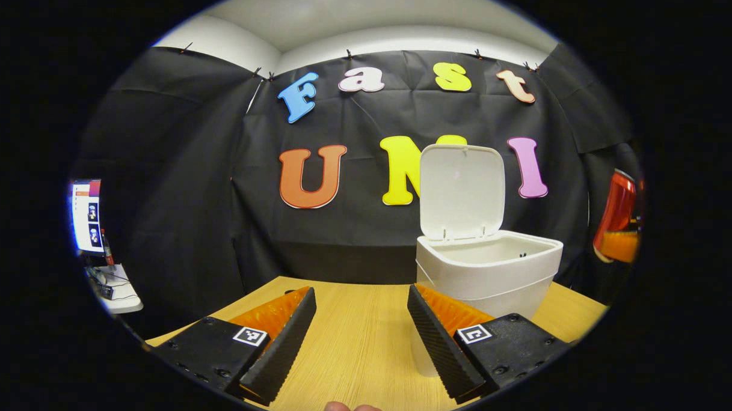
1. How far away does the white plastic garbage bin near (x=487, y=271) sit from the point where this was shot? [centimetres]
14.4 cm.
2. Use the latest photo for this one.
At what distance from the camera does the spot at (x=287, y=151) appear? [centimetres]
75.0 cm.
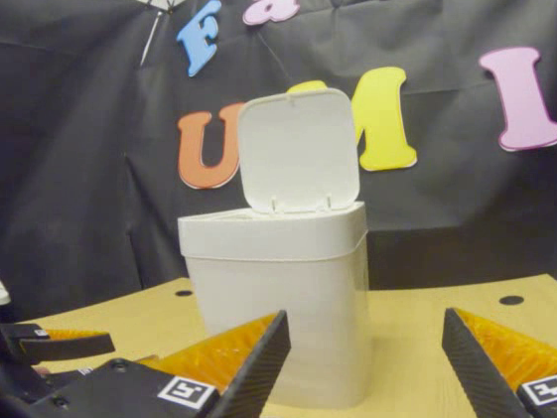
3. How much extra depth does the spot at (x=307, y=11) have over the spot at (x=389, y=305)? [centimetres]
17.4 cm.
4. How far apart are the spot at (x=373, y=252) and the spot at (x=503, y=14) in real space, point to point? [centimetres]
82.7 cm.
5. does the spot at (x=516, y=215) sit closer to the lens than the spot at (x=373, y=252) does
Yes.
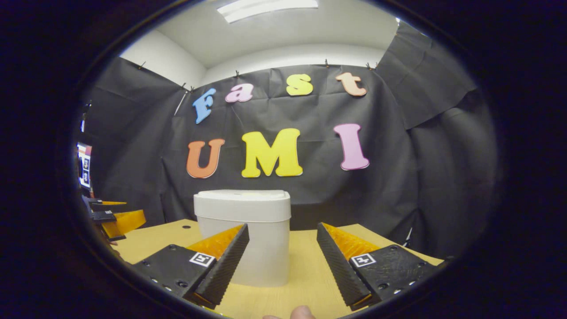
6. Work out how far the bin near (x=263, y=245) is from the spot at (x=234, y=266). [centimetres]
17.4 cm.
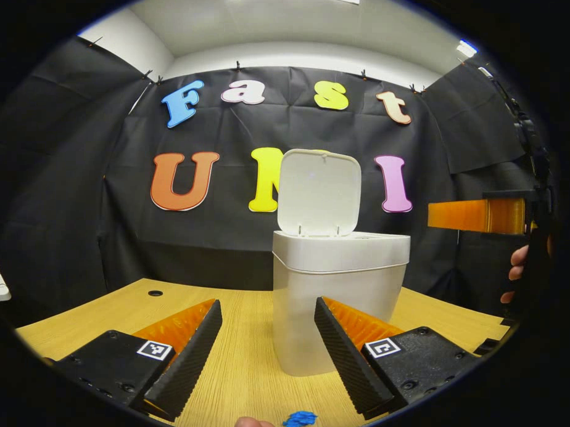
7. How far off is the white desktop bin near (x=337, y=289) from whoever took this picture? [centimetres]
21.3 cm.
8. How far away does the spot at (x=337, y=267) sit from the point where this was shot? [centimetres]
21.1 cm.
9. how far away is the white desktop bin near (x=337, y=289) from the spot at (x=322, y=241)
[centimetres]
7.1 cm.
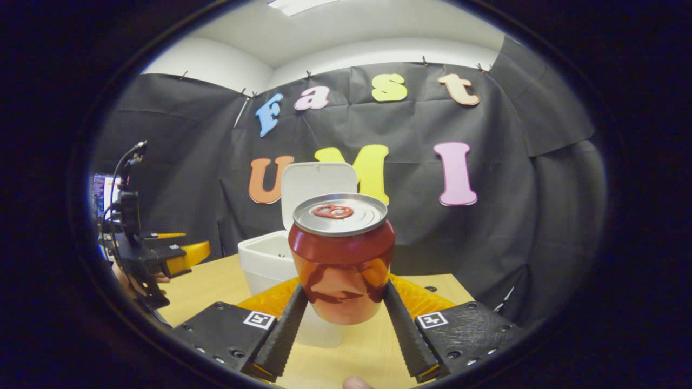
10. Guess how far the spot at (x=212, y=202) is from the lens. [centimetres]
91.3 cm.
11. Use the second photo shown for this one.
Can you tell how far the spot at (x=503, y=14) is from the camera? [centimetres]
51.9 cm.
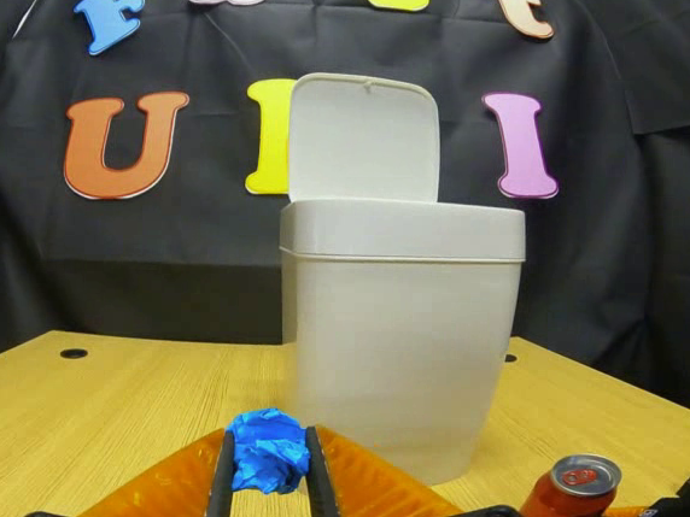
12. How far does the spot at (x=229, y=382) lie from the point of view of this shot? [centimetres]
52.4 cm.
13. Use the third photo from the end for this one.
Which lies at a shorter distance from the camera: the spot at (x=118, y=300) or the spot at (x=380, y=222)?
The spot at (x=118, y=300).
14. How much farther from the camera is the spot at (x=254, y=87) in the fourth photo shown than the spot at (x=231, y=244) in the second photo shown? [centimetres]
47.5 cm.
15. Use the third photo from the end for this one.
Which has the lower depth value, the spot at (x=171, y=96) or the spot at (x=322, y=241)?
The spot at (x=322, y=241).
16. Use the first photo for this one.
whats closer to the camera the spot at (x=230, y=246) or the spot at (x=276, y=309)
The spot at (x=276, y=309).
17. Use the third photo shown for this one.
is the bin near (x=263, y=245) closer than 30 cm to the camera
Yes.
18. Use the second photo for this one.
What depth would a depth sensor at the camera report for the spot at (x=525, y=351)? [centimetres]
8.0 cm.
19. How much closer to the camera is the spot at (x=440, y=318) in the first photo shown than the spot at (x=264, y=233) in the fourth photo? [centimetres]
61.7 cm.
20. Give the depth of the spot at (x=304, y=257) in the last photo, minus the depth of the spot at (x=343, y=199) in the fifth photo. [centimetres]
14.0 cm.
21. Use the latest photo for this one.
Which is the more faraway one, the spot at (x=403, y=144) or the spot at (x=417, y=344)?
The spot at (x=403, y=144).
